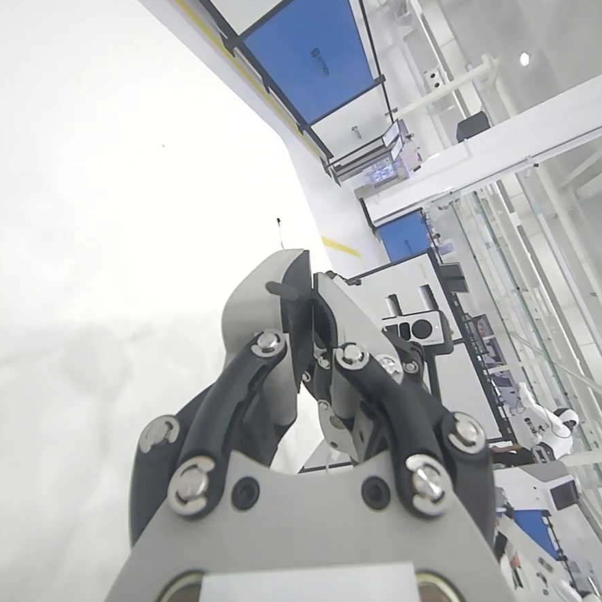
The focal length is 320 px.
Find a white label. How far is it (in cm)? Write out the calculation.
Position in the image: (310, 591)
Edges: (201, 588), (417, 588)
Size in pixels = 417 - 201 = 216 px
Real size ≈ 3.4 cm
Depth = focal length · real size / size in pixels = 320 · 3.4 / 216 = 5.0 cm
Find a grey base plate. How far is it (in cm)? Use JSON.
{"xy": [303, 508], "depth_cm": 5.9}
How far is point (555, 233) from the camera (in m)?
3.922
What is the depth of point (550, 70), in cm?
312.5
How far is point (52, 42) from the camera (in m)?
0.243
